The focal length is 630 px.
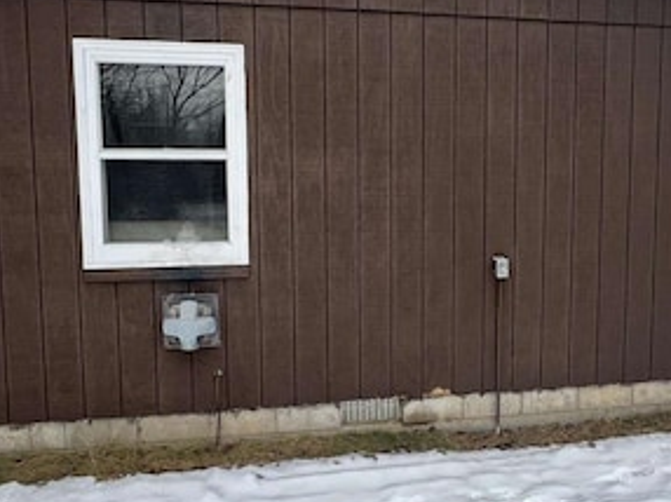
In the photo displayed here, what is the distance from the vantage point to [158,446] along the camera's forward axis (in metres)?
3.80

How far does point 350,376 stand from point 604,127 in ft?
7.48

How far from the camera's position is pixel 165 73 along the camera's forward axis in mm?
3586

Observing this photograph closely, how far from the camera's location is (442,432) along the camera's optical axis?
4.02 m

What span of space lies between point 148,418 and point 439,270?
6.38 ft

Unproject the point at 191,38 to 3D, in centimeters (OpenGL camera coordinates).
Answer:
(-79, 119, -354)

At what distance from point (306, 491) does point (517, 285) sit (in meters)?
1.81

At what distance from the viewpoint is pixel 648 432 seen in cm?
406

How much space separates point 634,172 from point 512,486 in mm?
2175

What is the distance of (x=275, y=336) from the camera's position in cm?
383

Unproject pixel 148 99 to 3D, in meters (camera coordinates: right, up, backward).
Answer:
(-1.03, 0.86, -3.59)

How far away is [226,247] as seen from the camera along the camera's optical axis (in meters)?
3.72

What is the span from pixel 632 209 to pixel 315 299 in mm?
2174

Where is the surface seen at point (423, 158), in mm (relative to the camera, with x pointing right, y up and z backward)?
(556, 575, -3829)

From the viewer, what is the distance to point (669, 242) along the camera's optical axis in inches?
162

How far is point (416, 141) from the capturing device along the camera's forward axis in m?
3.81

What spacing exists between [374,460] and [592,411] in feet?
5.25

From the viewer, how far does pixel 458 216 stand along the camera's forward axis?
390 centimetres
